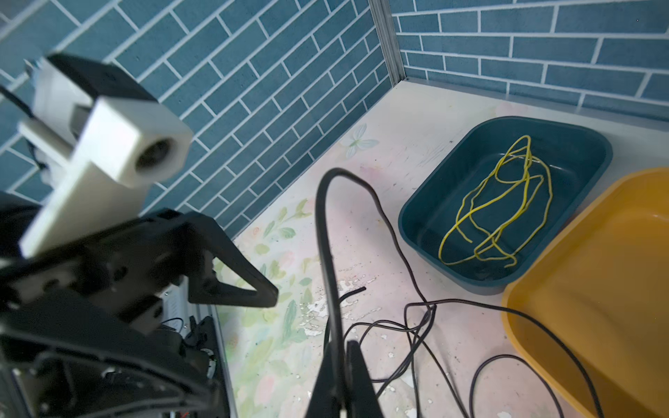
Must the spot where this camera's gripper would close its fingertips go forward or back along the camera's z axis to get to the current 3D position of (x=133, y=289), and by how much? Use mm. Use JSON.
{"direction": "forward", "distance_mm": 47}

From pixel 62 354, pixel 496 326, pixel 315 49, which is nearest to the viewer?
pixel 62 354

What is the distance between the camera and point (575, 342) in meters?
0.246

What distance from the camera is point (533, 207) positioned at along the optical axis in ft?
1.085

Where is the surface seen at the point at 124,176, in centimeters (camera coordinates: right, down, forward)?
(-9.5, -1.8, 10.4)

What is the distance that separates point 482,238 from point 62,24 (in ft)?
2.281

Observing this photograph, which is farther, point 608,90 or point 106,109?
point 608,90

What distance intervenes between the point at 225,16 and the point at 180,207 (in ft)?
1.293

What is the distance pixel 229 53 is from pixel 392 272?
513mm

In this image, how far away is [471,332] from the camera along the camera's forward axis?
0.965 ft

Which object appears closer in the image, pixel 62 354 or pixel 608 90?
pixel 62 354

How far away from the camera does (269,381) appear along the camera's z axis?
377 millimetres

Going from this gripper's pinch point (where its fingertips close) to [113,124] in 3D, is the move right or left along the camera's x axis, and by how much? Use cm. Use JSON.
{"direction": "left", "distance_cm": 8.9}

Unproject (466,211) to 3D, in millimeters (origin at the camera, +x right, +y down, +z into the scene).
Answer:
(199, -10, 371)

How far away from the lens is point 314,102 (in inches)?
24.53

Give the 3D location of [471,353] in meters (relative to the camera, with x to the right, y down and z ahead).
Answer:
(0.158, 0.151, 0.283)

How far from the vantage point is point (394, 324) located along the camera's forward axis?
337 millimetres

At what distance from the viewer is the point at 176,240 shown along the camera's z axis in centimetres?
16.3

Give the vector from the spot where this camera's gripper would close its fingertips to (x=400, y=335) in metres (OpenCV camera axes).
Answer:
(0.084, 0.102, 0.233)

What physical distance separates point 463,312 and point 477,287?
0.071 metres

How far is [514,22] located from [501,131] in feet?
0.621

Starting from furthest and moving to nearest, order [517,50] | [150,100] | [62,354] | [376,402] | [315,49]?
[315,49] > [517,50] > [150,100] > [62,354] > [376,402]

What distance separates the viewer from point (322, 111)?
646 millimetres

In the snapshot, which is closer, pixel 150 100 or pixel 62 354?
pixel 62 354

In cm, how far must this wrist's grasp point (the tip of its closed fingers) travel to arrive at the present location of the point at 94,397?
11.7

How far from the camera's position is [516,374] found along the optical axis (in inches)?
10.10

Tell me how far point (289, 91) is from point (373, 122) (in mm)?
222
